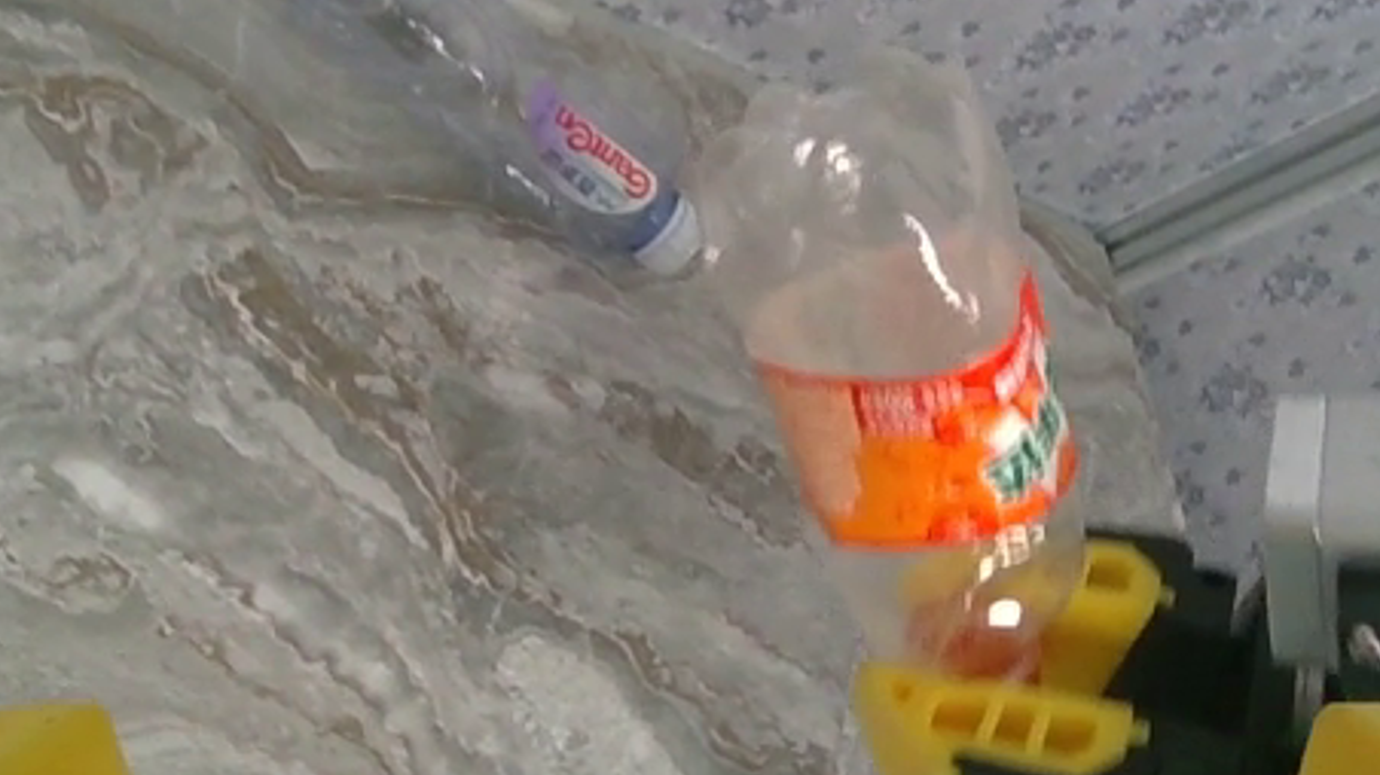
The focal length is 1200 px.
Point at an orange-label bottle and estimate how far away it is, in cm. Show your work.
Location: (960, 456)
Edges: (802, 486), (1055, 396)
Size in pixels = √((1055 - 802)² + (486 - 396)²) = 269 px
Physical size ≈ 5.3 cm
Distance from the camera = focal length · physical size / size in pixels = 1200 · 5.3 / 269 = 23.6 cm
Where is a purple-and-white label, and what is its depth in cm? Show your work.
Location: (587, 160)
Edges: (530, 116), (643, 210)
Size in pixels = √((643 - 530)² + (210 - 116)²) = 147 px
Physical size ≈ 5.6 cm
Distance from the camera = focal length · physical size / size in pixels = 1200 · 5.6 / 147 = 45.7 cm
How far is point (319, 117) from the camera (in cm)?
44.0
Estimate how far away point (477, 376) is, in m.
0.444
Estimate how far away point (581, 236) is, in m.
0.509
